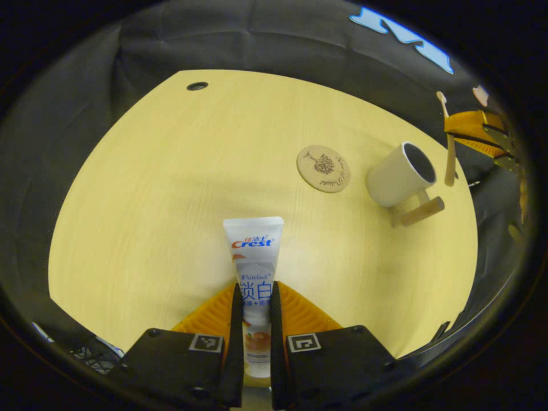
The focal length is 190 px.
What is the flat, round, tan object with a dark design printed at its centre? A coaster
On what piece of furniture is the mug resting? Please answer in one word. Table
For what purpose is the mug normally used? Holding drinks
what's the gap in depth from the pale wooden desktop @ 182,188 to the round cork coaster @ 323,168 2.1 in
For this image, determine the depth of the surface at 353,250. 9.4 in
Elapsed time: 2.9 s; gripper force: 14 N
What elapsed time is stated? The stated elapsed time is 2.9 s.
